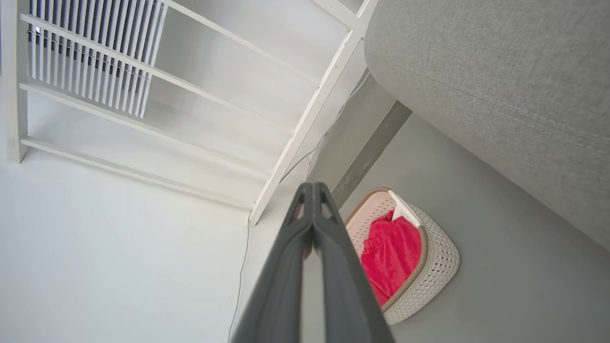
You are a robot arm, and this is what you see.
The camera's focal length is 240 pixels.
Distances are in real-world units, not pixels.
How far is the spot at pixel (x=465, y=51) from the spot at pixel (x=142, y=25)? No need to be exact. Roughly 80 cm in a straight line.
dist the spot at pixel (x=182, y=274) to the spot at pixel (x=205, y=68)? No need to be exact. Approximately 79 cm.
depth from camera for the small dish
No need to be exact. No small dish in view, so I can't say.
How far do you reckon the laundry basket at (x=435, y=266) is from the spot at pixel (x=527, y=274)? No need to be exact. About 13 cm, straight-line.
